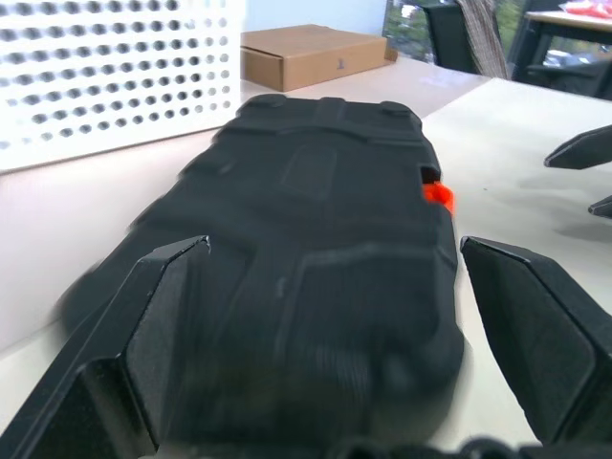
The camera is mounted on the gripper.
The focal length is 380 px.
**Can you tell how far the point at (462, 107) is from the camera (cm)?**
45.5 cm

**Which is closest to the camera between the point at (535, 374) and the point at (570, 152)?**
the point at (535, 374)

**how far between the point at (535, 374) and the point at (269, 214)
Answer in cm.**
9.3 cm

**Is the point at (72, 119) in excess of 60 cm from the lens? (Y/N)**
N

